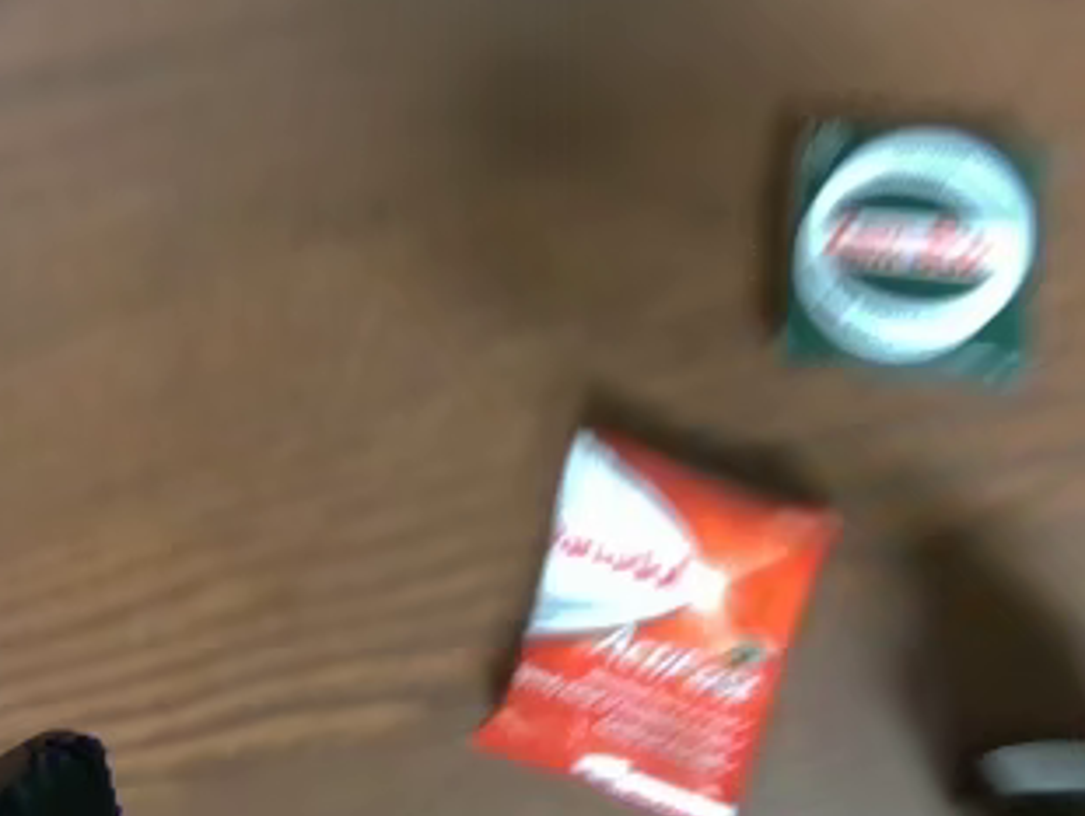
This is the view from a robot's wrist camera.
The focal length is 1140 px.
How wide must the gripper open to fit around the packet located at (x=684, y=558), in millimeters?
about 62 mm
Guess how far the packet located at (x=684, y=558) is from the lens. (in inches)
about 11.3 in
